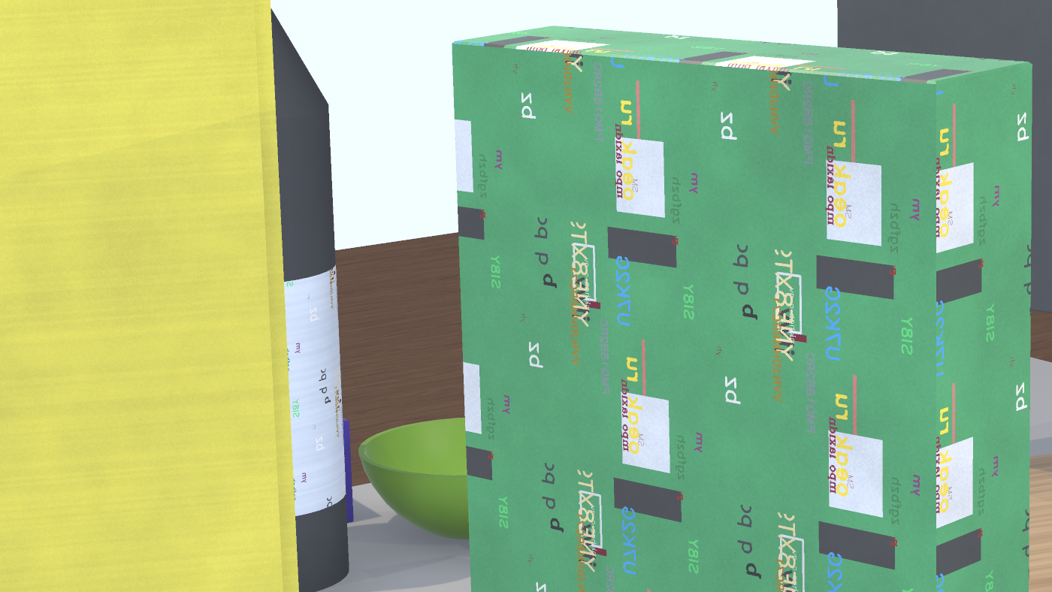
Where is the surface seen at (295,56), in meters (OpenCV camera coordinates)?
(-0.109, -0.114, 1.368)

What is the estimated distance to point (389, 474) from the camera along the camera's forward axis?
144.4cm

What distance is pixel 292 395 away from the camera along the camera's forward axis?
1371 millimetres

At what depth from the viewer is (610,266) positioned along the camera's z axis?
0.917 meters

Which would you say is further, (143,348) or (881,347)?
(143,348)

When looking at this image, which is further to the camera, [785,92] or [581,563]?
[581,563]

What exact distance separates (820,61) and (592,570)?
19.0cm

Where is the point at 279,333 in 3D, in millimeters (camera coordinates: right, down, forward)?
(-88, 13, 1029)

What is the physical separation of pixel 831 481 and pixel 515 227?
0.470 feet

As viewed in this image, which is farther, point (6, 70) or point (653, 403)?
point (6, 70)

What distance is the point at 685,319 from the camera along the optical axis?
90.0cm

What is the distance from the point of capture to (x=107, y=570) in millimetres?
1030

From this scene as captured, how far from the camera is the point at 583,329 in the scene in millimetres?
930

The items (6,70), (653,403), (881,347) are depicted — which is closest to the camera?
(881,347)

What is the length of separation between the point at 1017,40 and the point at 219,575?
59.4 centimetres

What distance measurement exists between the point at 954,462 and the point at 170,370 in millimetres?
305

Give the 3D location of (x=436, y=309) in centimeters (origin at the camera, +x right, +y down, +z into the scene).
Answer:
(-17.6, 2.6, 563.8)

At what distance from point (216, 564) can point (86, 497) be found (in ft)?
0.174

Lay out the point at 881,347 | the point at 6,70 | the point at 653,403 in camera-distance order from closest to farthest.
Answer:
the point at 881,347 → the point at 653,403 → the point at 6,70

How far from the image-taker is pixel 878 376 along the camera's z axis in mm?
852

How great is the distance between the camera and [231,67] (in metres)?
1.003

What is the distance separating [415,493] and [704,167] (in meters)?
0.583

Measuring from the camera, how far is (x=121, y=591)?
3.388ft
